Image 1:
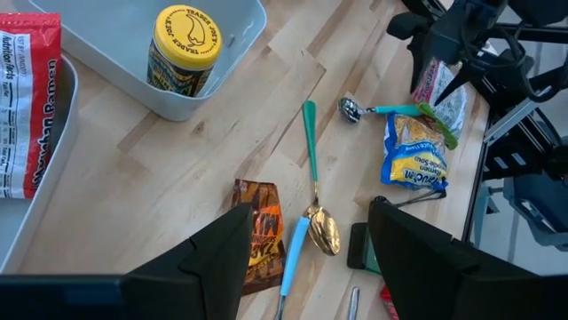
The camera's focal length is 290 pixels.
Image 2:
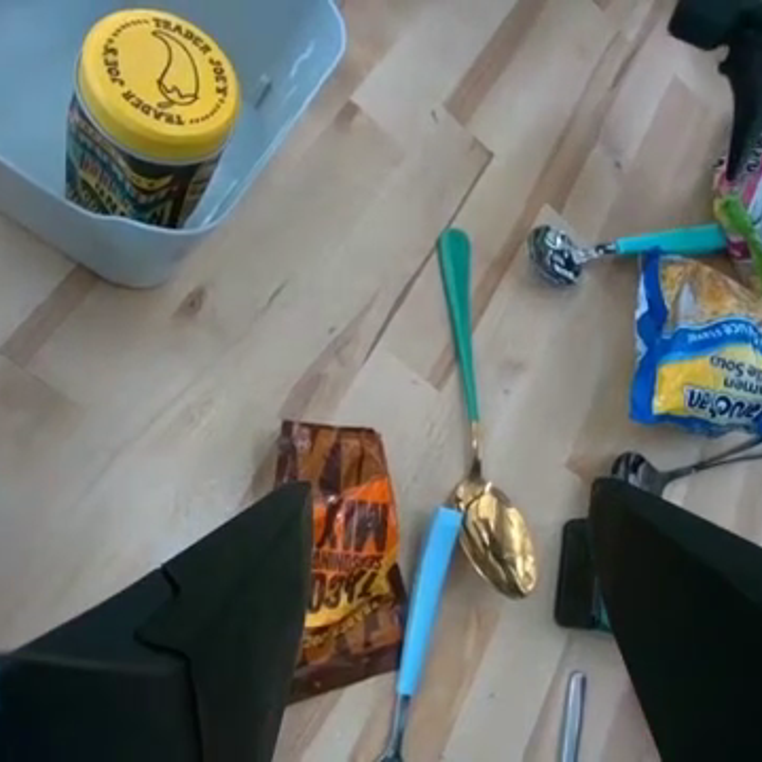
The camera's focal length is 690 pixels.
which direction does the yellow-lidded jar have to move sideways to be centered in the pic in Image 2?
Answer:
Right
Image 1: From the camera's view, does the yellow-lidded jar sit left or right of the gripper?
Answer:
Left
